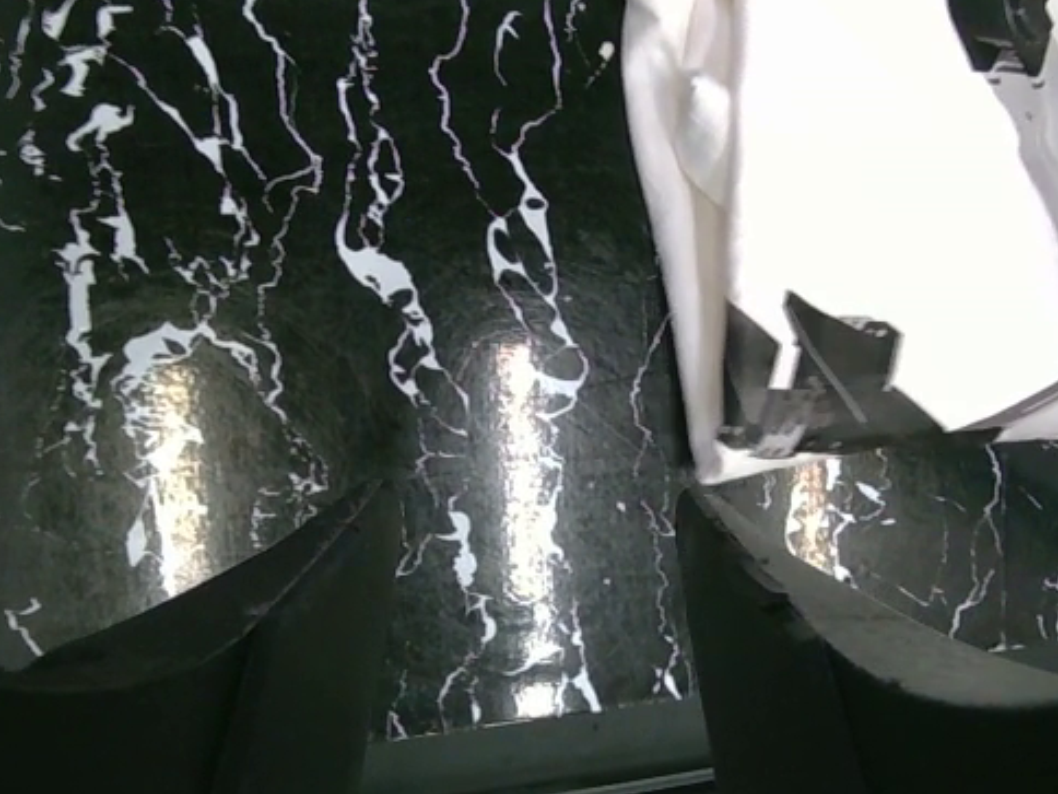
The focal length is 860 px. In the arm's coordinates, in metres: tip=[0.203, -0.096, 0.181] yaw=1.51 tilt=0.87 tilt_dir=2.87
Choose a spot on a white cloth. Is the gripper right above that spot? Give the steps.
White cloth: pixel (825, 152)
Spot straight below the gripper: (431, 439)
Error right in the picture ≈ 0.135 m
Error up in the picture ≈ 0.105 m
Picture right, in the arm's axes = (cos(yaw), sin(yaw)) = (cos(1.51), sin(1.51)) = (0.061, 0.998)
Picture up, in the arm's axes = (-sin(yaw), cos(yaw)) = (-0.998, 0.061)
Move = error right × picture right + error up × picture up = 0.135 × (0.061, 0.998) + 0.105 × (-0.998, 0.061) = (-0.097, 0.141) m
New position = tip + move = (0.203, -0.096) + (-0.097, 0.141) = (0.106, 0.045) m
Length of the move = √((-0.097)² + 0.141²) = 0.171 m
Lined up (within 0.02 m)? 0.171 ≥ 0.02, so no
